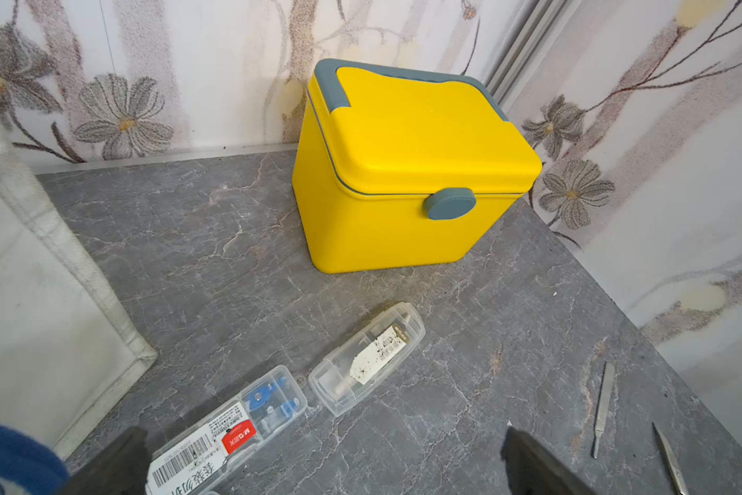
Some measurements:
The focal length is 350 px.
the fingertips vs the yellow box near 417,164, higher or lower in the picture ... Lower.
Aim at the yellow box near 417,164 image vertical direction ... Up.
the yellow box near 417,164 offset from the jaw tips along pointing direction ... 8.4 inches.
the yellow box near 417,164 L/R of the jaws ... Right.
